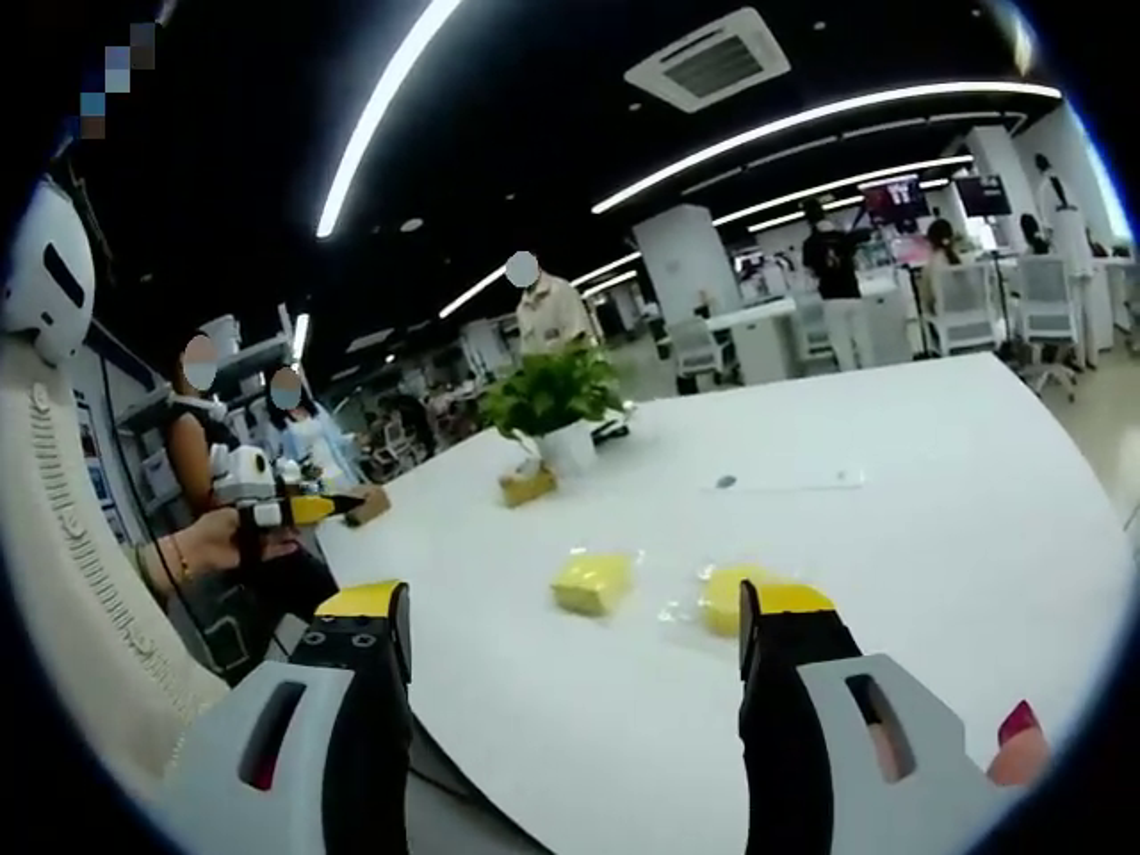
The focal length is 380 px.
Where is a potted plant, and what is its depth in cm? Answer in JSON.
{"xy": [547, 401], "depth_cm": 86.4}
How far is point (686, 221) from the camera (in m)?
5.41
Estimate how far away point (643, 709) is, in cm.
27.6
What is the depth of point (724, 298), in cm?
550.6
